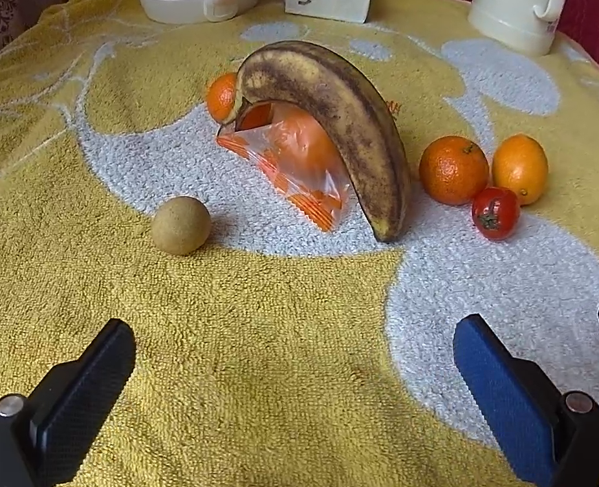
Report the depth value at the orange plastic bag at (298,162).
19.5 centimeters.
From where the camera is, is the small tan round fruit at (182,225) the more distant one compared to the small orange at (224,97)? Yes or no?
No.
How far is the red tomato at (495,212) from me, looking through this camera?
18.9 centimeters.
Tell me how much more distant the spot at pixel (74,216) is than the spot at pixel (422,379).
4.2 centimeters.
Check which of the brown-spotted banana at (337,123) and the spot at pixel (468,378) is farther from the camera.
The brown-spotted banana at (337,123).
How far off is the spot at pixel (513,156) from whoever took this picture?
20.6 centimeters.
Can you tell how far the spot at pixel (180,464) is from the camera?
12.2 centimeters.
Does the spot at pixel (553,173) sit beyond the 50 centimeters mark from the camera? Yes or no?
No.
